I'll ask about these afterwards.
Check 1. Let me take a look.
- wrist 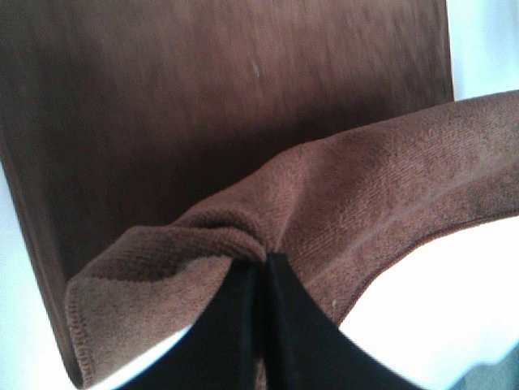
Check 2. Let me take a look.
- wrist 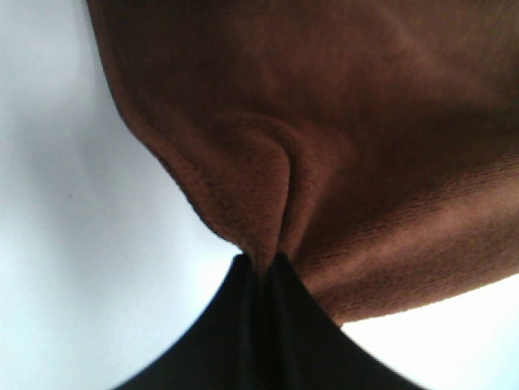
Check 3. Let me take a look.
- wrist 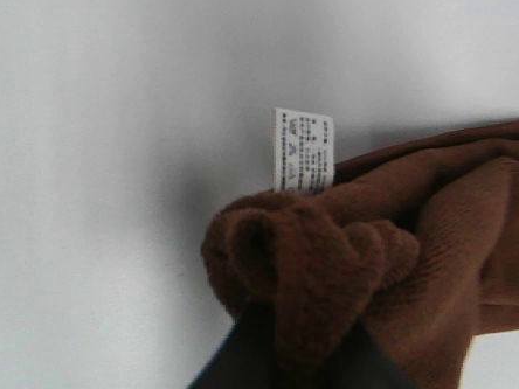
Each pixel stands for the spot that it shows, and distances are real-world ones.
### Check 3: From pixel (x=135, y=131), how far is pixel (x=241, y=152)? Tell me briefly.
Best guess: 5 centimetres.

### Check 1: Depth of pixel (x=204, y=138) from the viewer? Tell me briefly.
It's about 22 centimetres away.

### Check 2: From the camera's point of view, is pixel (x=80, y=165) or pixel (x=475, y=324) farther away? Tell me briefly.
Pixel (x=475, y=324).

